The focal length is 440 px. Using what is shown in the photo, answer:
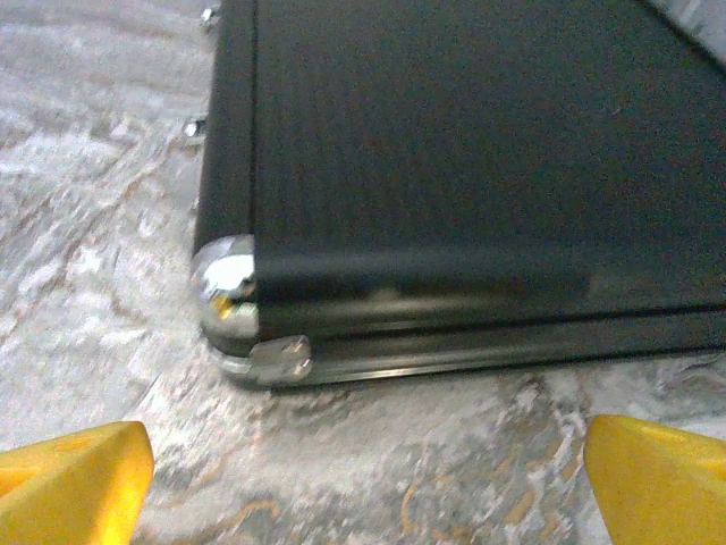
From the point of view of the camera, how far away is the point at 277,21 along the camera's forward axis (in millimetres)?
165

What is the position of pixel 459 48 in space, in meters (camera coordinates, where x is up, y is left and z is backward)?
(0.084, -0.036, -0.164)

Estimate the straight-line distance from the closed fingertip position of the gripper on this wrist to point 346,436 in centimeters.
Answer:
5.2

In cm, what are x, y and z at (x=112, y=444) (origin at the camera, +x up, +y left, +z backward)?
(-3.2, 4.7, -8.2)

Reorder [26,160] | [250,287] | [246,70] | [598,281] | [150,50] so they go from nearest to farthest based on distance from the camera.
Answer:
[250,287]
[598,281]
[246,70]
[26,160]
[150,50]

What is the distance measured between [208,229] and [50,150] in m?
0.165

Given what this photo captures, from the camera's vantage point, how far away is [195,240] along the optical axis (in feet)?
0.328

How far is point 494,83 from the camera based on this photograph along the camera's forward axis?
151mm

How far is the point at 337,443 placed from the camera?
0.462 ft

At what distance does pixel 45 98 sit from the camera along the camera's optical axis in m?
0.230

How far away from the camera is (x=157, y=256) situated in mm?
177

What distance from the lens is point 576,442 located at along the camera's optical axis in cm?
14.8

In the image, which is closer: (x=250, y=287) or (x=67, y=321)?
(x=250, y=287)

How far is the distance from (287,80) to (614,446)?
130mm

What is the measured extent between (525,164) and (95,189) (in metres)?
0.179

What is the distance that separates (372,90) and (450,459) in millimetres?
120

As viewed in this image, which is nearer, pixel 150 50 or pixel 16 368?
pixel 16 368

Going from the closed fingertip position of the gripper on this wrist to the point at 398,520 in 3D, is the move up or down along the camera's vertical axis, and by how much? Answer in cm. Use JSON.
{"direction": "down", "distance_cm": 3.7}

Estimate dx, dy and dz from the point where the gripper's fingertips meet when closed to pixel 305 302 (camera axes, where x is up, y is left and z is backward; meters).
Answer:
(0.029, 0.014, -0.003)

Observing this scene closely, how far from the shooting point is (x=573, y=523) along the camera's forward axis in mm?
133

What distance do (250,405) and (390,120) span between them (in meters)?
0.100

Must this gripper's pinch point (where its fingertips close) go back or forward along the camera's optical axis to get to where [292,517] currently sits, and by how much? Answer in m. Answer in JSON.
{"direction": "forward", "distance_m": 0.034}

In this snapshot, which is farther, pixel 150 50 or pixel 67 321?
pixel 150 50

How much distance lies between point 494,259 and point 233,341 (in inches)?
2.58

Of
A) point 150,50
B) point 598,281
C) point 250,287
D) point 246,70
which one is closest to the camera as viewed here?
point 250,287

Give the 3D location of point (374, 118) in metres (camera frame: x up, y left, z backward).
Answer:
(0.045, -0.003, -0.130)

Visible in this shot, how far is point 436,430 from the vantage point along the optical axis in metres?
0.146
